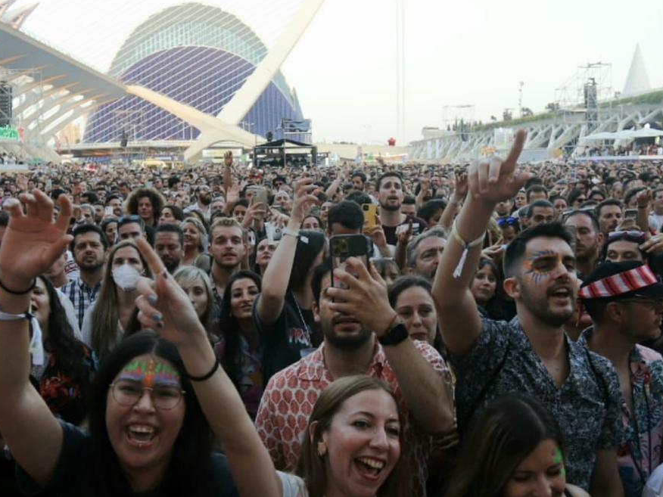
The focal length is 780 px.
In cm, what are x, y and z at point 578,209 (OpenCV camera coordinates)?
(190, -30, 615)

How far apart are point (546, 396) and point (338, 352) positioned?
0.68 metres

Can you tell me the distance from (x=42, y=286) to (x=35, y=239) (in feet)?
5.19

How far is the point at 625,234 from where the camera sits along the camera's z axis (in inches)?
168

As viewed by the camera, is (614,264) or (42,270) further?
(614,264)

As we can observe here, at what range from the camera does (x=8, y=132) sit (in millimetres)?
47758

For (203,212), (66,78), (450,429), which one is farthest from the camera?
(66,78)

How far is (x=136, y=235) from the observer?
151 inches

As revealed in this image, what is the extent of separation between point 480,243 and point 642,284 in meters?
0.77

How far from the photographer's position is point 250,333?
12.7 feet

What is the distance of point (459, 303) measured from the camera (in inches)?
101

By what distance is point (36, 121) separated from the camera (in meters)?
66.8

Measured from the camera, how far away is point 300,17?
157 feet

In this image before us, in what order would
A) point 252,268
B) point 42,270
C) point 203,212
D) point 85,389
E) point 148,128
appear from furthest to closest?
point 148,128
point 203,212
point 252,268
point 85,389
point 42,270

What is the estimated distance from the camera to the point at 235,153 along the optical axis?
6000cm

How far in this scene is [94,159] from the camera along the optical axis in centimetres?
6463

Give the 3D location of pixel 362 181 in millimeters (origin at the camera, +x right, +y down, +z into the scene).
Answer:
(606, -1347, 15811)

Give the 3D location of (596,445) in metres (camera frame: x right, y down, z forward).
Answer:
(0.86, 0.65, 2.60)

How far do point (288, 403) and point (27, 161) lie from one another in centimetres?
5258

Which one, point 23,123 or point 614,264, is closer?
point 614,264

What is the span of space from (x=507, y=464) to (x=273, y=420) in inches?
38.1

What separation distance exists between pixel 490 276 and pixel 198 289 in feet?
5.34

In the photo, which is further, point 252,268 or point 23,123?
point 23,123
